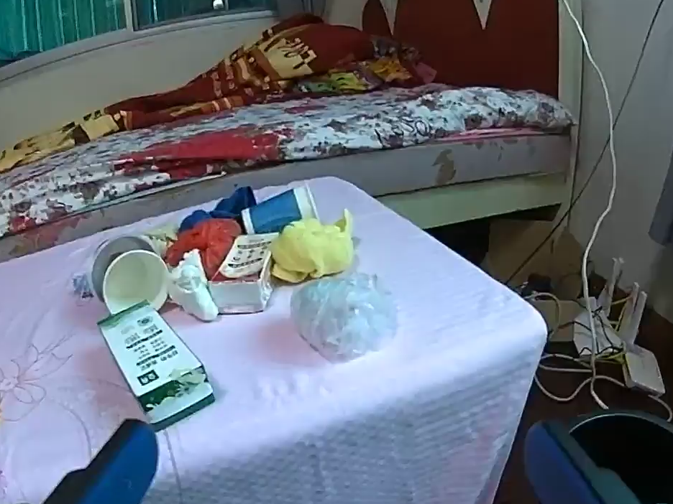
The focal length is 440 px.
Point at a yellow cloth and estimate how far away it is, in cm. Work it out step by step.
Location: (308, 250)
Edges: (271, 256), (352, 240)
Apparent size = √((352 - 271)² + (256 - 240)²) = 83 px
Actual size ≈ 8.3 cm
Distance = focal length × actual size / apparent size = 440 × 8.3 / 83 = 44.0 cm
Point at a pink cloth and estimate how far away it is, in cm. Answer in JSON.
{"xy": [323, 493], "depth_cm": 32.9}
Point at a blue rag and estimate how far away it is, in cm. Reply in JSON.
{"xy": [232, 204], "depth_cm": 56.6}
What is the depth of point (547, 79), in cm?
101.8
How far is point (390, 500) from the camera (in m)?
0.365
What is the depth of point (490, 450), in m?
0.376
